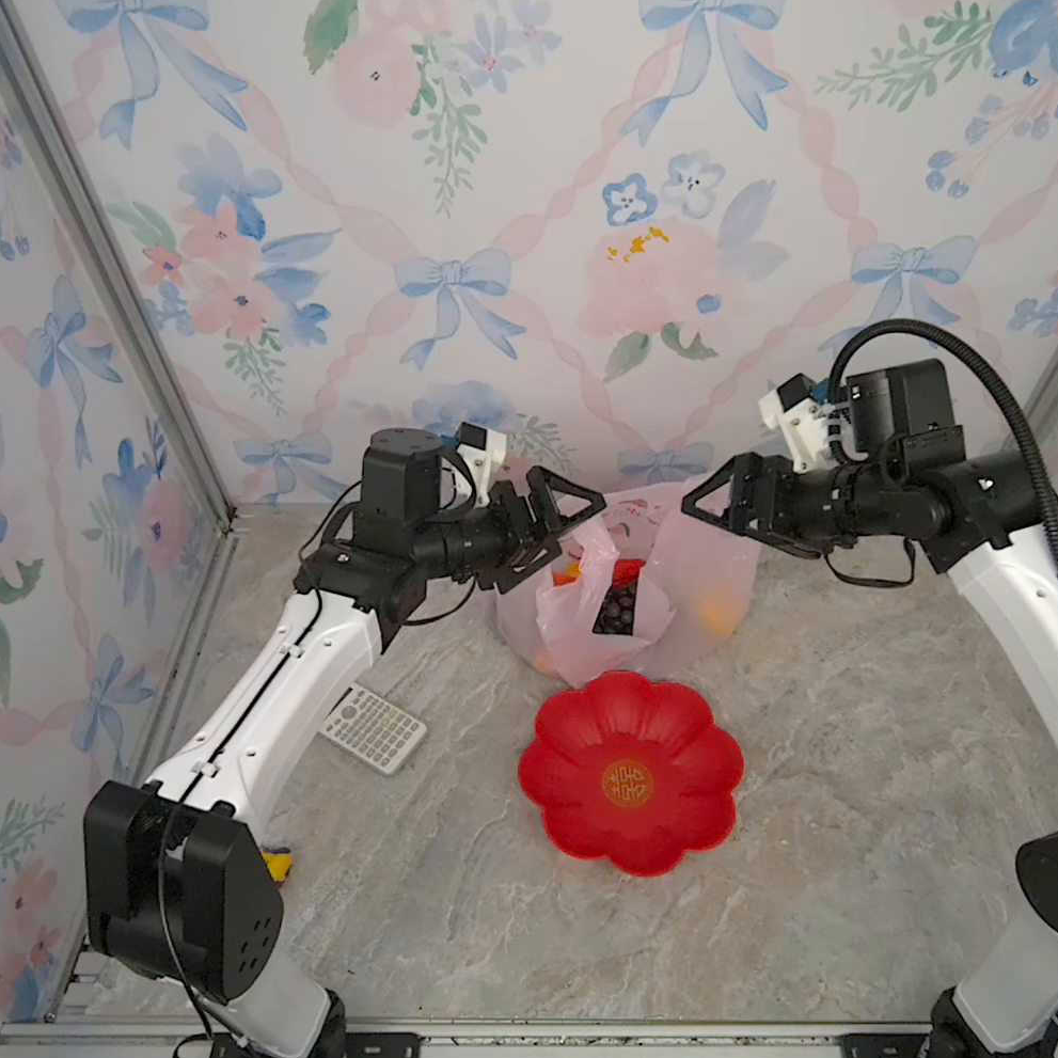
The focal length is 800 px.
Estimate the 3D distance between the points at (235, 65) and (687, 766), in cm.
90.8
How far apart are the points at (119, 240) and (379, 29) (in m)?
0.401
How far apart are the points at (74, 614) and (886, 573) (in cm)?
106.9
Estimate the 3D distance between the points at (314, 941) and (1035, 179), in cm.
115.5
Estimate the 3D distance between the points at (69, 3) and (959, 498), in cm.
92.4
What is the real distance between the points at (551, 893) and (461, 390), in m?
0.674
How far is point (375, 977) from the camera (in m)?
0.812
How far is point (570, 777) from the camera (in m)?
0.955
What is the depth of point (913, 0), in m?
0.783
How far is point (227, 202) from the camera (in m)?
0.919
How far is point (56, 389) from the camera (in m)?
0.880
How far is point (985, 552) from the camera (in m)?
0.506
